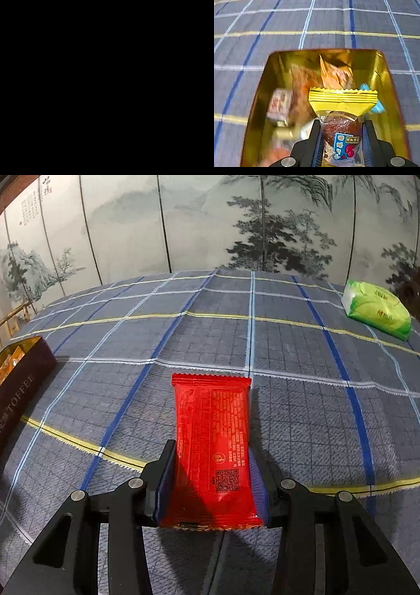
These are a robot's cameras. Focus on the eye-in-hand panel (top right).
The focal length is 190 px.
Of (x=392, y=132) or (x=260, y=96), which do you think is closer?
(x=392, y=132)

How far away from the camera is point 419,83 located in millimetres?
288

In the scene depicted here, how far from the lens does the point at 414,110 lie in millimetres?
258

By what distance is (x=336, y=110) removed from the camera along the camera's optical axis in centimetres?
12.4

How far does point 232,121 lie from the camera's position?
0.269 m

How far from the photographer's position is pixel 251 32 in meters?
0.420

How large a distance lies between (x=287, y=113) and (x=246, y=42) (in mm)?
229

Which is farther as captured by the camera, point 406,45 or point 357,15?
point 357,15

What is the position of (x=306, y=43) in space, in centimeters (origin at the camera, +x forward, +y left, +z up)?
(37.6, 2.1, 8.0)

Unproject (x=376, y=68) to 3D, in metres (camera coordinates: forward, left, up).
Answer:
(0.296, -0.095, 0.024)

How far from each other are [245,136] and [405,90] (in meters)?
0.241

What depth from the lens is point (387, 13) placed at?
1.448 feet

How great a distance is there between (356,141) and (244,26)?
1.412 feet

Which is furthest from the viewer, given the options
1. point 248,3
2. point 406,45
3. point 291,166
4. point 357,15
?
point 248,3

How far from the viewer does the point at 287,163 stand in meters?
0.077

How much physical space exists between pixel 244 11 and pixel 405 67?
0.457 meters

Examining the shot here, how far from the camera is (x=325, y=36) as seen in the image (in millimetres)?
387

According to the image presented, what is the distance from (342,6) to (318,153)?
454 millimetres

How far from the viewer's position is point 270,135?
0.819 ft

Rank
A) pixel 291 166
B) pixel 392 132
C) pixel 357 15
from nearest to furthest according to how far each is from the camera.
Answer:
pixel 291 166, pixel 392 132, pixel 357 15

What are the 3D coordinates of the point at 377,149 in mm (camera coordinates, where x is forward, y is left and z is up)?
(81, -27, -31)

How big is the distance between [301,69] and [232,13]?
372 mm

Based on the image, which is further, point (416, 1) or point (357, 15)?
point (416, 1)
